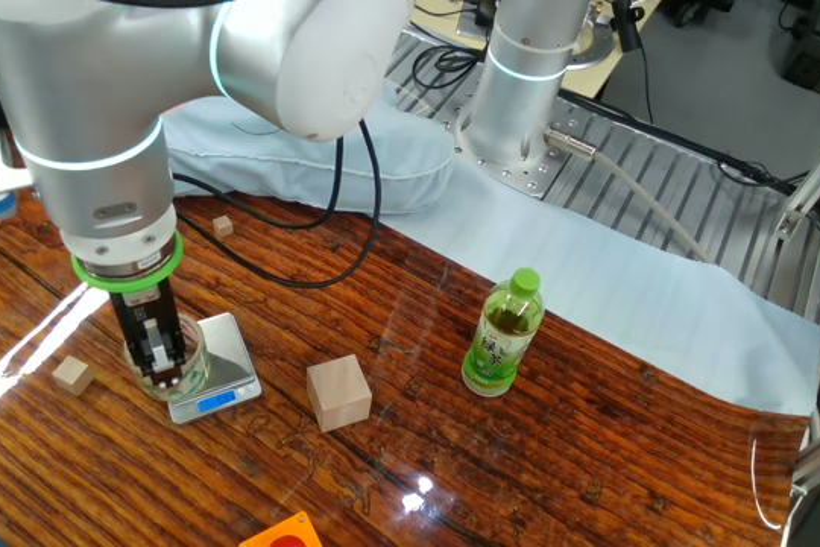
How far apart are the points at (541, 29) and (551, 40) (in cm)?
2.4
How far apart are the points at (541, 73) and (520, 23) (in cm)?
8.4
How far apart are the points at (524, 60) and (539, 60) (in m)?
0.022
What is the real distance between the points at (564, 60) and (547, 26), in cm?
7.4
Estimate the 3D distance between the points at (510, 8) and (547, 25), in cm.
5.8
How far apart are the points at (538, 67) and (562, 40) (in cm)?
5.1
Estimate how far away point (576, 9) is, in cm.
93.5
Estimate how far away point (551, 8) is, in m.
0.928
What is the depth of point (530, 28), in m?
0.955
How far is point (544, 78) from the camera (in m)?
1.017
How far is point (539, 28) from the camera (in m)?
0.951
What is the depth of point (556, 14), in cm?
93.3
